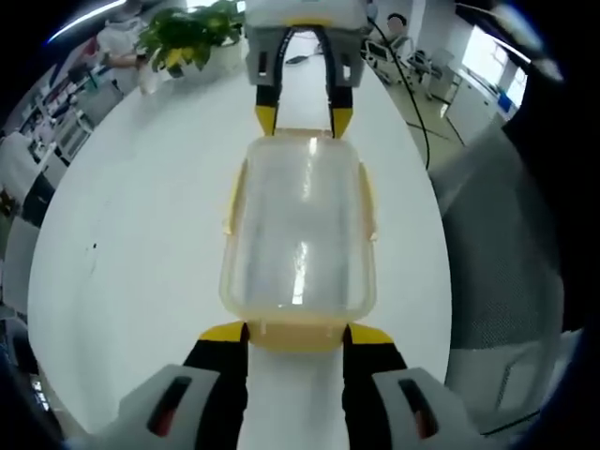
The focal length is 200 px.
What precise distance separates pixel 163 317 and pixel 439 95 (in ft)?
14.157

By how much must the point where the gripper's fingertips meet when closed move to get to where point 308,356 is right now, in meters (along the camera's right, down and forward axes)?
(0.015, 0.081, 0.055)

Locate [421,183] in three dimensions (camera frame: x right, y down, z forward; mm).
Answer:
(209, -83, 280)

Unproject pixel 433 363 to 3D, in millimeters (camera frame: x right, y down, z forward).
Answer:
(176, 169, 167)

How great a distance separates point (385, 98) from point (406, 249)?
43.1cm

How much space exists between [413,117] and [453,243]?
2404 mm

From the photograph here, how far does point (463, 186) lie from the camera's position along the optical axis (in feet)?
0.775

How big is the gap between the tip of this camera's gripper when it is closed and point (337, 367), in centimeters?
11.6

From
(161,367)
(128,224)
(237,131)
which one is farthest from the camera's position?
(237,131)

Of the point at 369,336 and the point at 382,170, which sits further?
the point at 382,170

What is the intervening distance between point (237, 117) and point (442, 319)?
0.492 meters

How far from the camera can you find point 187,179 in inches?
10.75

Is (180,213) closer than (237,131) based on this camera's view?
Yes

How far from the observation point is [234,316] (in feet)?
0.641

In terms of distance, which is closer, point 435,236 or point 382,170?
point 435,236

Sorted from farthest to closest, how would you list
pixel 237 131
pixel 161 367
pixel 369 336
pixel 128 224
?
pixel 237 131
pixel 128 224
pixel 161 367
pixel 369 336

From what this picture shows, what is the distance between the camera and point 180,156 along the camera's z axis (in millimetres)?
297

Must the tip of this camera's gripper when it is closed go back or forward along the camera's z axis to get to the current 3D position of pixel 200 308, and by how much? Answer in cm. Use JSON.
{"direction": "forward", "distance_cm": 7.3}

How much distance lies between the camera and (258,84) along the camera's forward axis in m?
0.138

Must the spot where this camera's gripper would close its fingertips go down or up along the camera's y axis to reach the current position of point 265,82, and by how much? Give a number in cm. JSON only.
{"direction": "up", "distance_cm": 18.2}

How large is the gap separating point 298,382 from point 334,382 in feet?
0.127

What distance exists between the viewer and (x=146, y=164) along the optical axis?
0.294m

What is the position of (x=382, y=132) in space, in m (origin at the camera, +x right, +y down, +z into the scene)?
(0.170, -0.198, 0.331)

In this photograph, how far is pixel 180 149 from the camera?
305 mm

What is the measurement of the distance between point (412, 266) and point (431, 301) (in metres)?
0.055

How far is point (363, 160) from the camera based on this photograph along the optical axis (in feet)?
0.957

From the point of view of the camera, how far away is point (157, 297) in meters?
0.198
